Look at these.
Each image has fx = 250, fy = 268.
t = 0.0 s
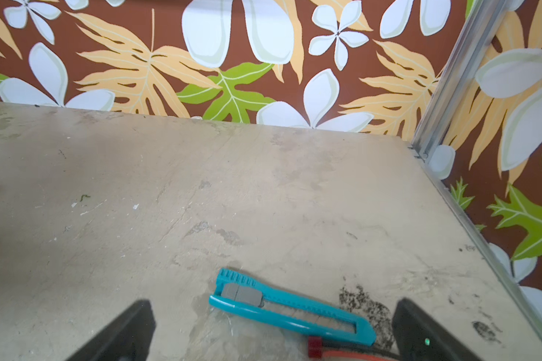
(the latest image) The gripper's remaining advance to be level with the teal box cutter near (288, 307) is 3.3in.
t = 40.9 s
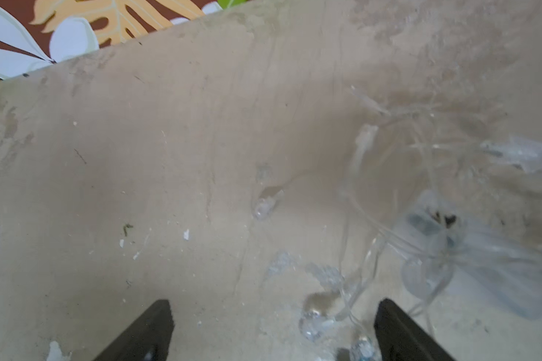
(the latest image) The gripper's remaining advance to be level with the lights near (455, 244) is 2.4in.
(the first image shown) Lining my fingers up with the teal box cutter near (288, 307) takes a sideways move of 0.5in to the right.
